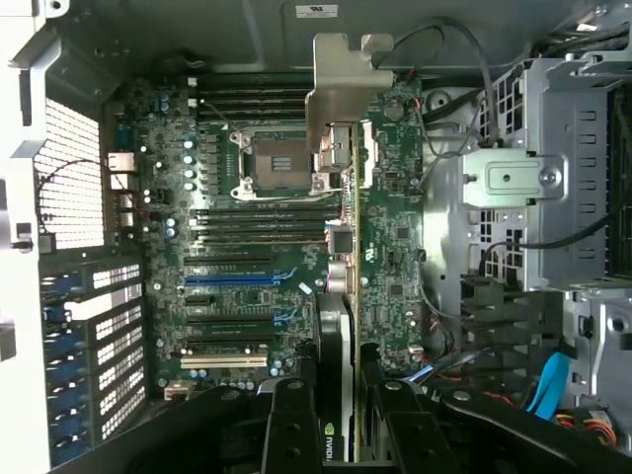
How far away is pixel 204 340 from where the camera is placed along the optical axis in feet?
1.30

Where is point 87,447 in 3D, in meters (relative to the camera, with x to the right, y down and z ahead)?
(-0.172, 0.155, 0.290)

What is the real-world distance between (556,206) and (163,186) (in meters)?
0.36

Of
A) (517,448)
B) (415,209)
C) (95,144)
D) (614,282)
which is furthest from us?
(415,209)

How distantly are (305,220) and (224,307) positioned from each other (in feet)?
0.40

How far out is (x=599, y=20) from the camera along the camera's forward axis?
0.975 ft

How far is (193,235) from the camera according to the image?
38.4 centimetres

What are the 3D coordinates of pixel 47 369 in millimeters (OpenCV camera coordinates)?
(-187, 90, 270)

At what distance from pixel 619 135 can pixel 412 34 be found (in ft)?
0.63

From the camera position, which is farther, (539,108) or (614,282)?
(539,108)

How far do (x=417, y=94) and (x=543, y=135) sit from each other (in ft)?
0.42

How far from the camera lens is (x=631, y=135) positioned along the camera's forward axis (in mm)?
306

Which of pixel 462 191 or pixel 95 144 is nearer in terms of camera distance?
pixel 462 191

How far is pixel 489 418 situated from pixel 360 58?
0.344ft

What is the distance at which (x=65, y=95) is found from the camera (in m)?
0.30

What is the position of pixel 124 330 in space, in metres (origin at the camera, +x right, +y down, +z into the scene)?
(-0.171, 0.080, 0.348)

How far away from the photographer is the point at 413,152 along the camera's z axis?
39.6cm

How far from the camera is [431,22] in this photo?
29.8 cm

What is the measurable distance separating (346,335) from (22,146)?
0.25m

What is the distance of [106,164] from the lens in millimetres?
358

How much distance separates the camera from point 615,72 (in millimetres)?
285

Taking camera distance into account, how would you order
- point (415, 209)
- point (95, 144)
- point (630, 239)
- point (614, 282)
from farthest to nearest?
point (415, 209) → point (95, 144) → point (630, 239) → point (614, 282)
